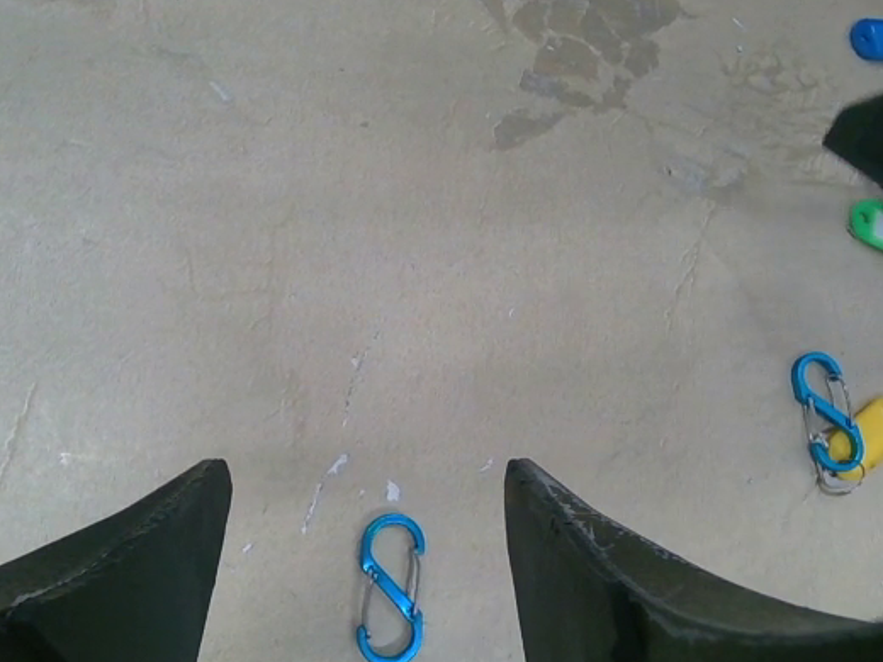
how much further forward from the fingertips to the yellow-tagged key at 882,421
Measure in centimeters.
9.2 centimeters

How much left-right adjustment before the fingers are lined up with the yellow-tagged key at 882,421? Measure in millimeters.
220 millimeters right

